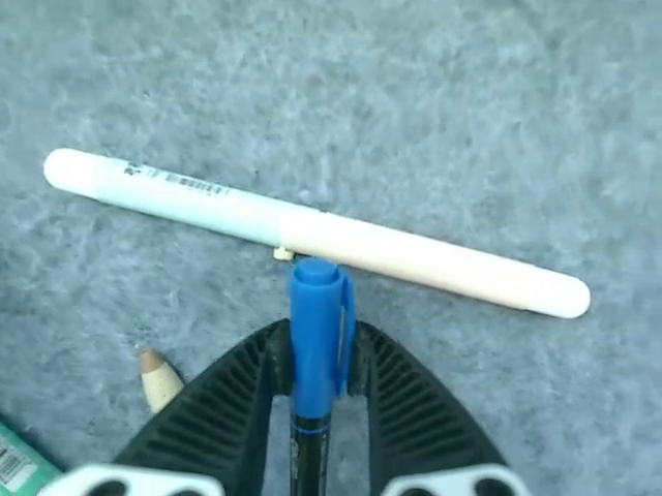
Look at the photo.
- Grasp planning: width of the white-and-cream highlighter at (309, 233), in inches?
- 0.5 inches
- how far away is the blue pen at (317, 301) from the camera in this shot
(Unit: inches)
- 4.2 inches
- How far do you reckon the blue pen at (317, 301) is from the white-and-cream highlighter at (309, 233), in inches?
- 0.8 inches
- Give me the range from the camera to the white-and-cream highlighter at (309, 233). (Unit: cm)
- 11.7 centimeters
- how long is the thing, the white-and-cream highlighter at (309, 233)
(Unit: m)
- 0.144 meters
